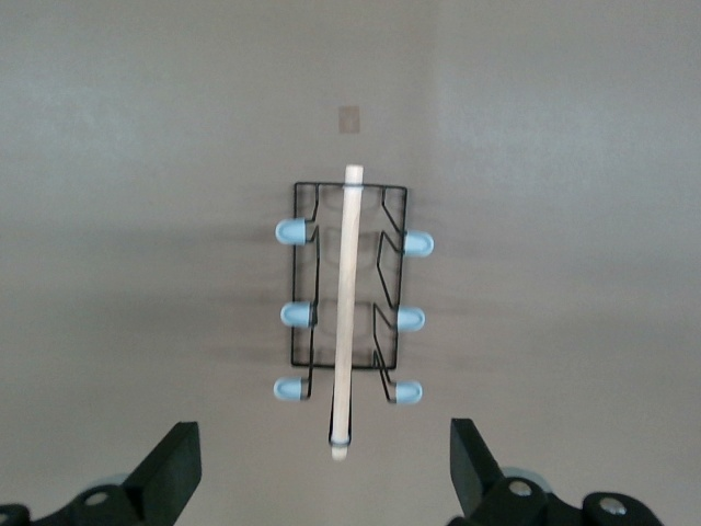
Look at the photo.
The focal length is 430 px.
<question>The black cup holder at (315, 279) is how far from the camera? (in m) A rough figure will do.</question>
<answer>roughly 0.52 m</answer>
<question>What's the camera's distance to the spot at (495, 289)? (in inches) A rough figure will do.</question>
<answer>roughly 21 in</answer>
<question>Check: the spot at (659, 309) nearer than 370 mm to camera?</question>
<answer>no</answer>
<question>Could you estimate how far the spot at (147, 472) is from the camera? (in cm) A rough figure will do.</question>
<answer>roughly 12 cm</answer>
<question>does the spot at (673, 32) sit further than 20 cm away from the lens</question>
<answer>yes</answer>
